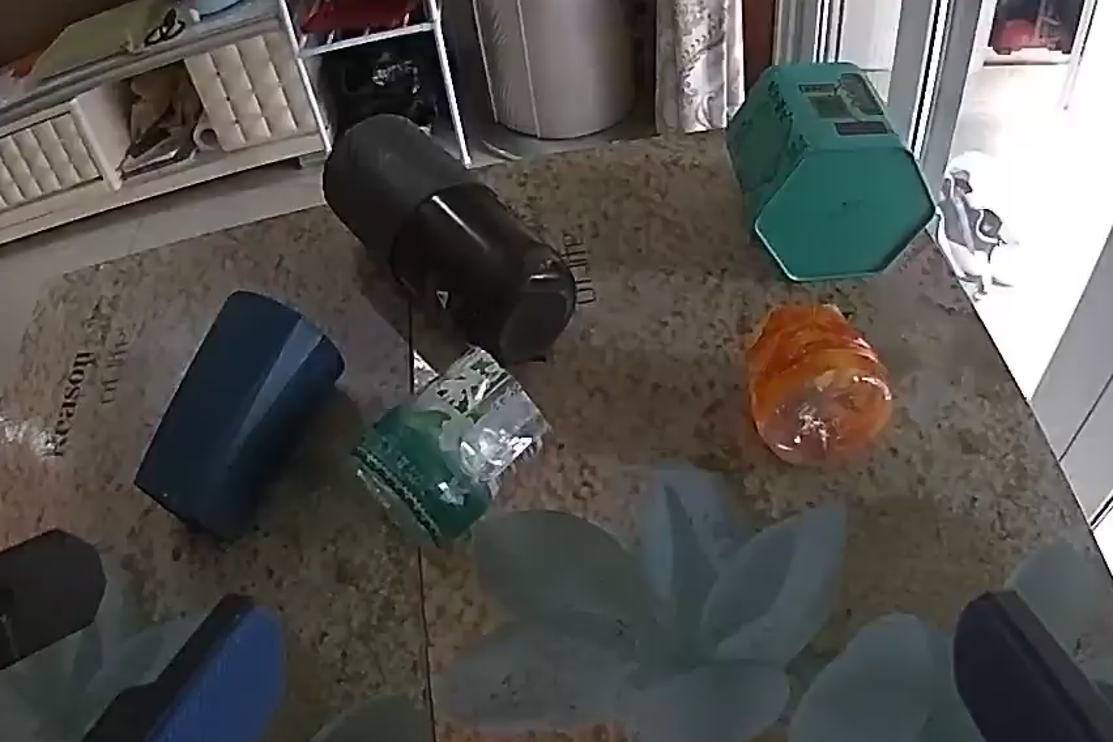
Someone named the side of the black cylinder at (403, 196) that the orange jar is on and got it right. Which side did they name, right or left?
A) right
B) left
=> A)
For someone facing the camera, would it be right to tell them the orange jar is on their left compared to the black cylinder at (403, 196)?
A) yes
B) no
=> A)
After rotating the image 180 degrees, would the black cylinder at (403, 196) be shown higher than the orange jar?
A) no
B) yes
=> A)
